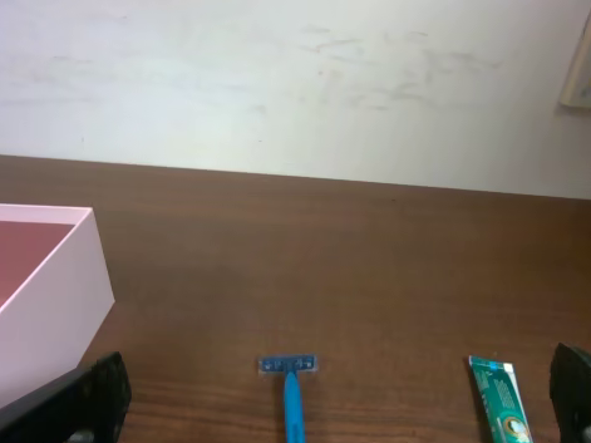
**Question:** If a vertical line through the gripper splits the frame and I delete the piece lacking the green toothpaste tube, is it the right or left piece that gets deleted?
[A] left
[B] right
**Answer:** [A]

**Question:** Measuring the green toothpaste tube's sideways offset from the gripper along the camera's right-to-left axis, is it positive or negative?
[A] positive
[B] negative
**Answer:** [B]

